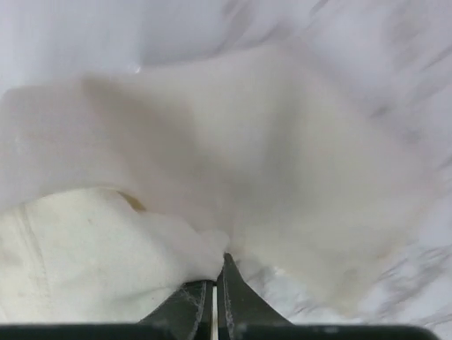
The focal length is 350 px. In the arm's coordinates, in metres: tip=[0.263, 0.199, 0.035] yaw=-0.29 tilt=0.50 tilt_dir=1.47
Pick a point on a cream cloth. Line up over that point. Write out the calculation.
Cream cloth: pixel (240, 146)
Where the gripper would land: (220, 240)
Error right in the picture ~ 0.008 m
Error up in the picture ~ 0.045 m
Picture right, in the arm's axes = (cos(yaw), sin(yaw)) = (cos(-0.29), sin(-0.29)) = (0.958, -0.286)
Picture up, in the arm's axes = (-sin(yaw), cos(yaw)) = (0.286, 0.958)
Move = error right * picture right + error up * picture up = 0.008 * (0.958, -0.286) + 0.045 * (0.286, 0.958) = (0.021, 0.041) m
New position = tip + move = (0.263, 0.199) + (0.021, 0.041) = (0.284, 0.240) m
Distance to move = sqrt(0.021**2 + 0.041**2) = 0.046 m
Lined up to begin with (within 0.02 m)? 0.046 >= 0.02, so no
